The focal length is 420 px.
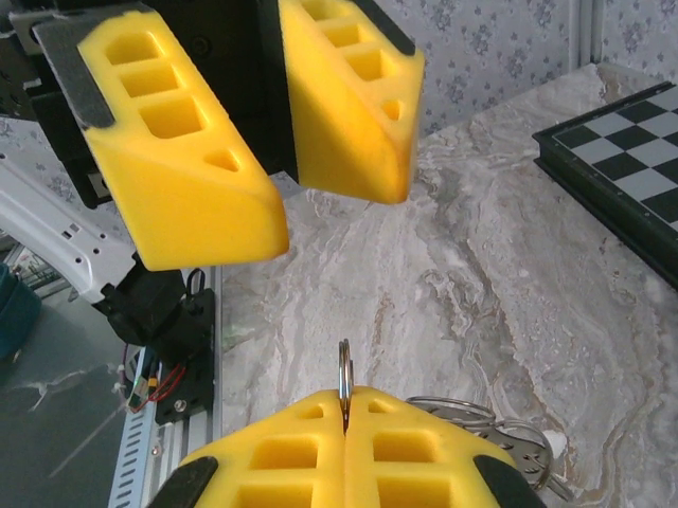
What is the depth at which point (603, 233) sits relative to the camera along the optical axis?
1.465ft

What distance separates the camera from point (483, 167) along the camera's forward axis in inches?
23.69

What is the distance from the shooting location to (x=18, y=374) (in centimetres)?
64.2

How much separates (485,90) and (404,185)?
2.522 ft

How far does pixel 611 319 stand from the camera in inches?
14.80

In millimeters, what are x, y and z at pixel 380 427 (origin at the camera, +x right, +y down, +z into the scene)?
(7, 30, 73)

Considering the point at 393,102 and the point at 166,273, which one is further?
the point at 166,273

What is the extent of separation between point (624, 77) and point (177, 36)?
2.456 feet

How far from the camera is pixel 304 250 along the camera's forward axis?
612 millimetres

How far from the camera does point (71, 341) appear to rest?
65.5 centimetres

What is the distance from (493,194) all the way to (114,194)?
0.540m

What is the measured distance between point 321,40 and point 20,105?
0.194 metres

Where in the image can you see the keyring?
(344, 370)

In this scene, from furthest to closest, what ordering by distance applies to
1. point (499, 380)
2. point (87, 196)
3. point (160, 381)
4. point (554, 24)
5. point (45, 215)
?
point (554, 24) → point (160, 381) → point (45, 215) → point (499, 380) → point (87, 196)

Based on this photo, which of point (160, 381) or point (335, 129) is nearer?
point (335, 129)

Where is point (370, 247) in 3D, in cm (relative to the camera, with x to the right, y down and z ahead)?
(4.1, -1.0, 56.4)

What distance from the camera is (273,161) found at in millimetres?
155

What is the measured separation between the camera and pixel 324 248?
1.964 feet
